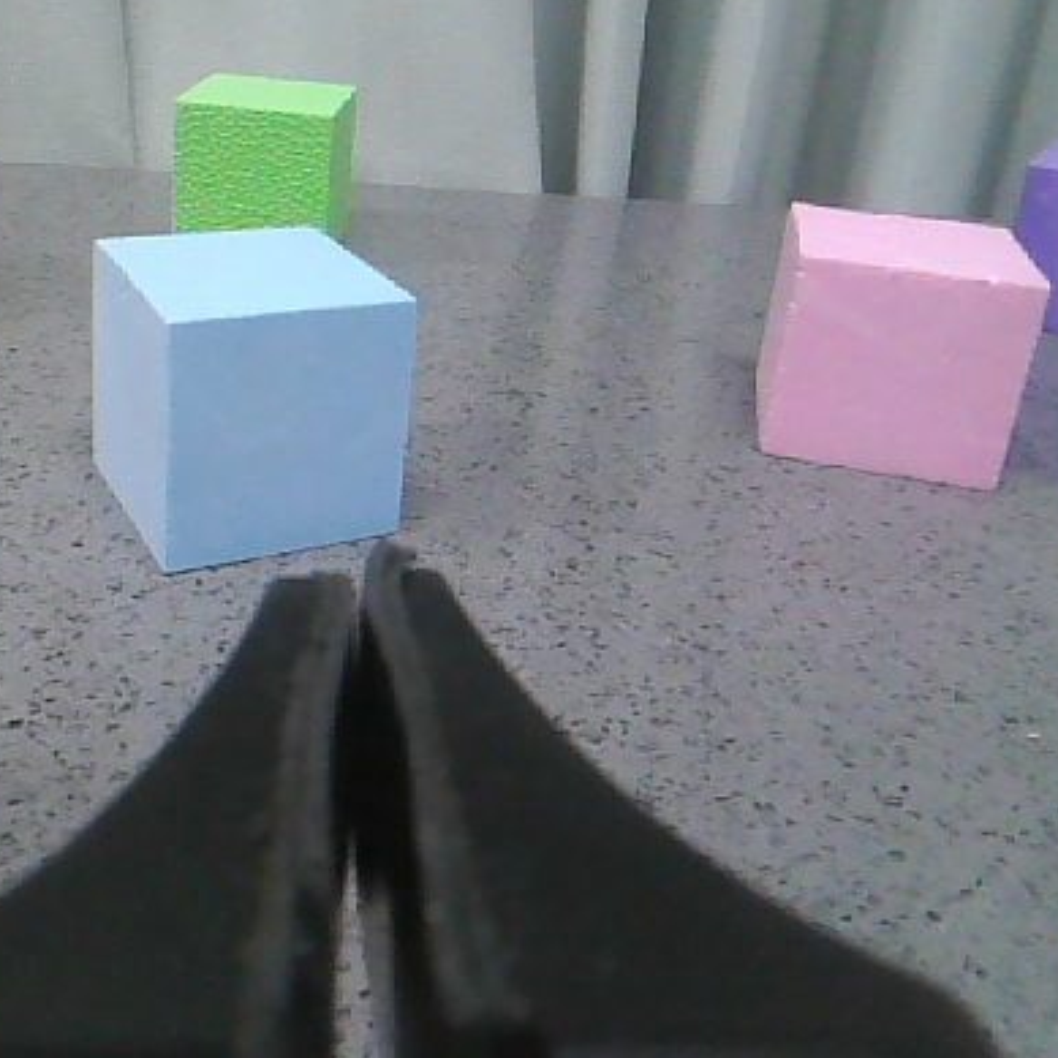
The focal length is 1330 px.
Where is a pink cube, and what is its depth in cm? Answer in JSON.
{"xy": [904, 316], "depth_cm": 35.7}
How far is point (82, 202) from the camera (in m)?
0.576
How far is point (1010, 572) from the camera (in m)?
0.327
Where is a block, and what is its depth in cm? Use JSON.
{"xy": [251, 349], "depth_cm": 28.7}
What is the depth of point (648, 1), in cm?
63.6
